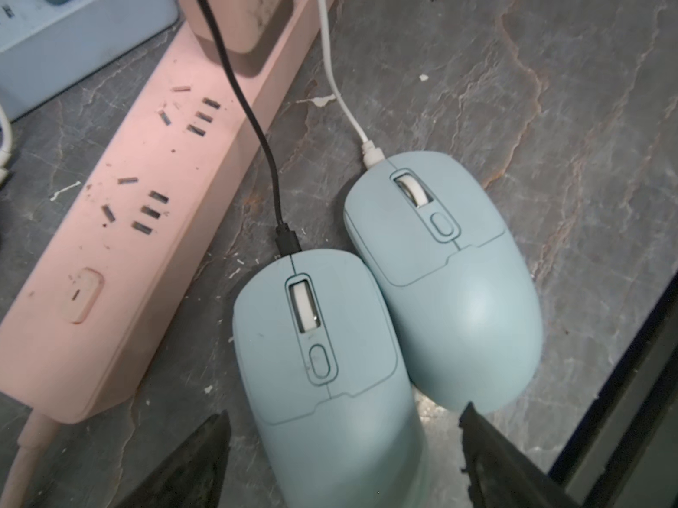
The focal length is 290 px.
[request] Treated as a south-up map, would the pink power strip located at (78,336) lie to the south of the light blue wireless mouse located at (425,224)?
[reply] No
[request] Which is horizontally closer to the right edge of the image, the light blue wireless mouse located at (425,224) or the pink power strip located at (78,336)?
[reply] The light blue wireless mouse
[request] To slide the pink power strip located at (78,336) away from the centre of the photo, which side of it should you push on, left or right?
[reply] Right
